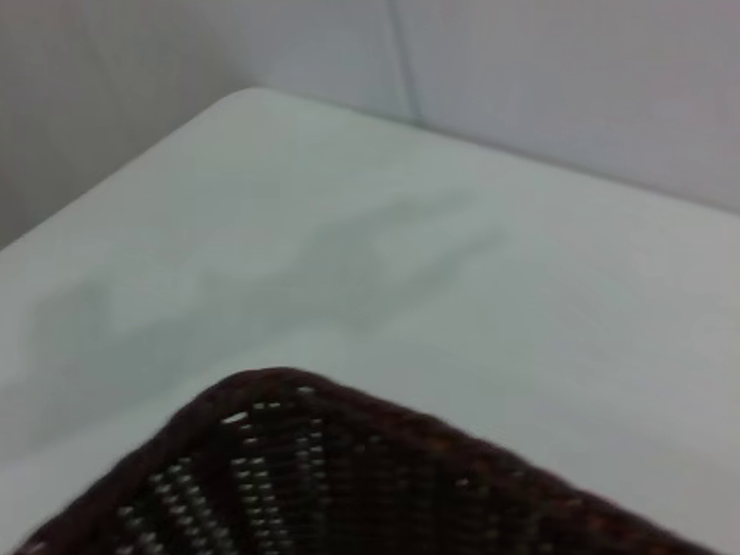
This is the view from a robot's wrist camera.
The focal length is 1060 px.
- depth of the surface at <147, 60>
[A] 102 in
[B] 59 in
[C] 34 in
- C
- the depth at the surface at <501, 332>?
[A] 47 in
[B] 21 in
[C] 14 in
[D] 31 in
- B
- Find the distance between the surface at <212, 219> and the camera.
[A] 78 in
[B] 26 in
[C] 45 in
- B
